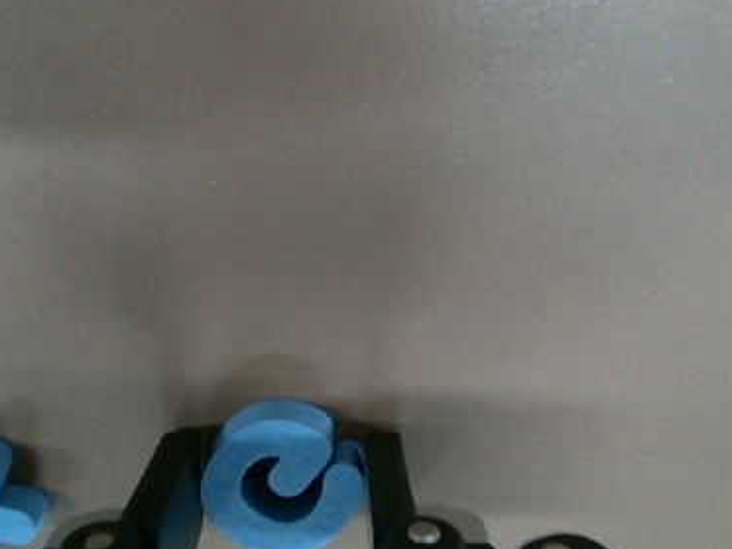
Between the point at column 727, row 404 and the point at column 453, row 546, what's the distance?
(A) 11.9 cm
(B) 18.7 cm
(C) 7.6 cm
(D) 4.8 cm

C

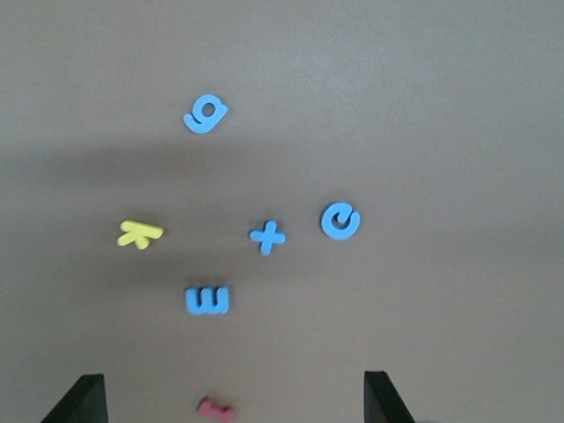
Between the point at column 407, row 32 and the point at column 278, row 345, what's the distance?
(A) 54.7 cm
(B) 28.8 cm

B

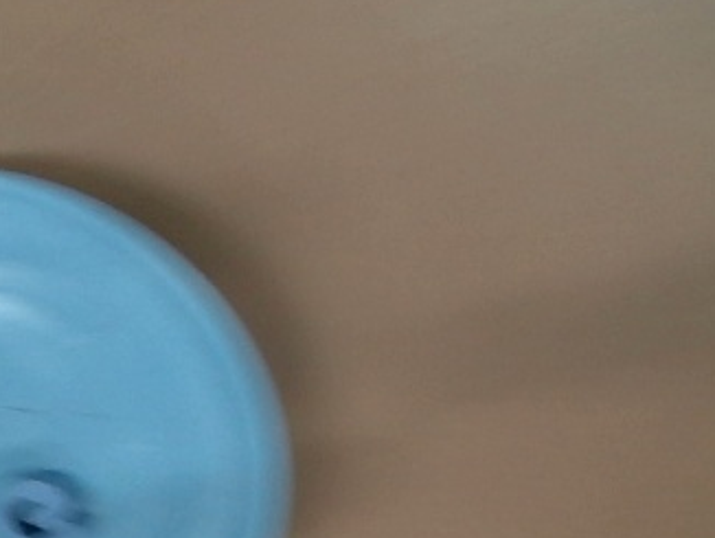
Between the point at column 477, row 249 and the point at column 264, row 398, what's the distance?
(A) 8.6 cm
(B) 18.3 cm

A

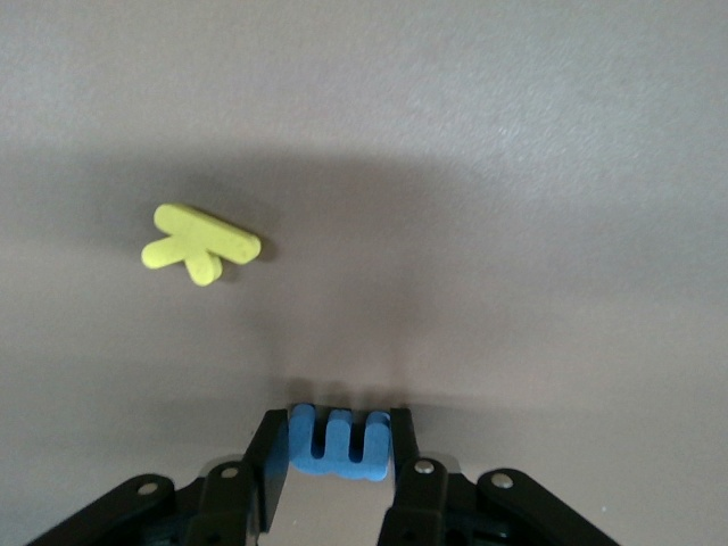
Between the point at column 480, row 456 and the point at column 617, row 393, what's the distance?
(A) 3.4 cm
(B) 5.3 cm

B

